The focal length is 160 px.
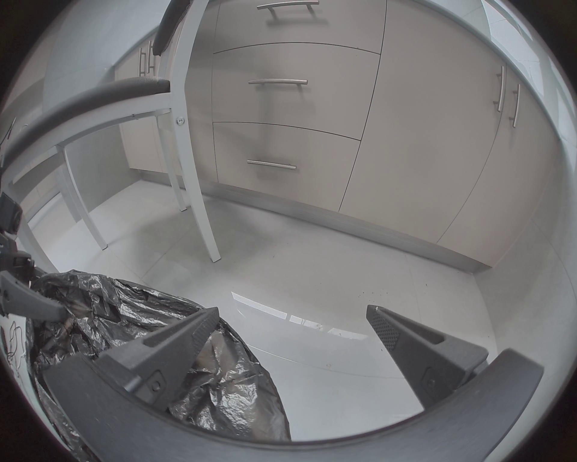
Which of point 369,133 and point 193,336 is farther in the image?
point 369,133

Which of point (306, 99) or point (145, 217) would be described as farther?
point (145, 217)

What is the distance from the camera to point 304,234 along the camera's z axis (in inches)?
21.84

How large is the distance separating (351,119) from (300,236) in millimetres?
386

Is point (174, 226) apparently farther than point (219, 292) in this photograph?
Yes

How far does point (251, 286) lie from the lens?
37.9 cm

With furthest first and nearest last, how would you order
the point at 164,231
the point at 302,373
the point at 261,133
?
1. the point at 164,231
2. the point at 261,133
3. the point at 302,373

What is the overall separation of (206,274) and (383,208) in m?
0.540

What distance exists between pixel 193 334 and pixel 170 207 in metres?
0.737

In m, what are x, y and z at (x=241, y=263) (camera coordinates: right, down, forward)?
(-0.136, 0.093, 0.430)

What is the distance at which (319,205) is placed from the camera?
486mm

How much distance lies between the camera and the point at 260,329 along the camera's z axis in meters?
0.301

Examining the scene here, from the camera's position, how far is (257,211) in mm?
633

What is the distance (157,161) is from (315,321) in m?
0.928

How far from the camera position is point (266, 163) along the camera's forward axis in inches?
17.02

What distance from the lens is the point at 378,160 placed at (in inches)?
13.65

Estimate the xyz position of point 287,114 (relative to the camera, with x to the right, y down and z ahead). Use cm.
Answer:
(-0.5, -30.2, 34.8)

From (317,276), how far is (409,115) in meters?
0.479

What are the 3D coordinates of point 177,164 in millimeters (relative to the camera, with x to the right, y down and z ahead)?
(-476, -284, 541)

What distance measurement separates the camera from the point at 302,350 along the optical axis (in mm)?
276

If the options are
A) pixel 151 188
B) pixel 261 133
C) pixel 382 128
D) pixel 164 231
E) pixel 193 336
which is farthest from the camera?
pixel 151 188

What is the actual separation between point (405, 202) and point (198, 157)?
724mm

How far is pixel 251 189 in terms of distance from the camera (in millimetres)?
528
